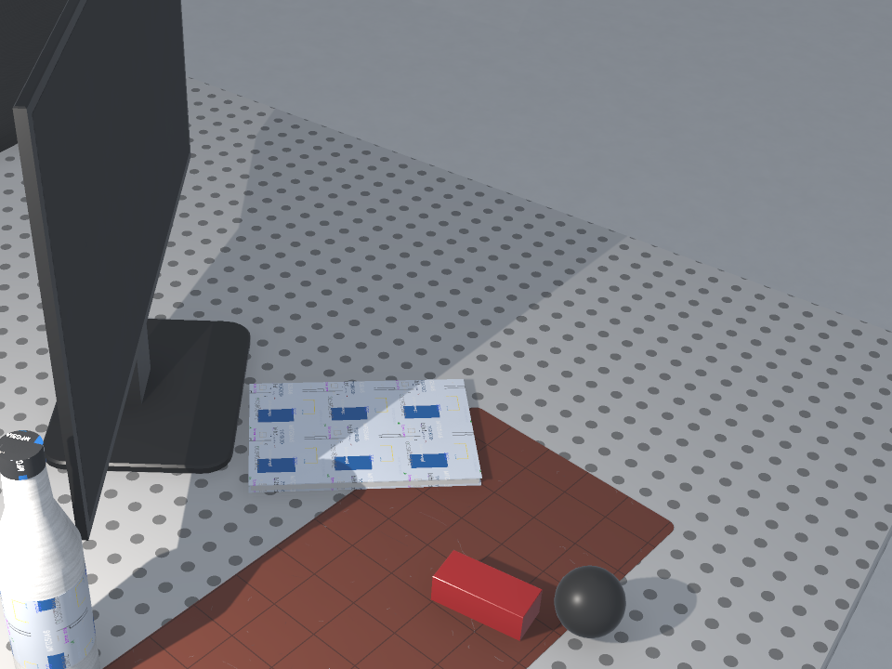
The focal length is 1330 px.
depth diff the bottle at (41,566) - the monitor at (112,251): -14 cm
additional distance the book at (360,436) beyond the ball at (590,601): 20 cm
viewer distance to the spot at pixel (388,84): 390 cm
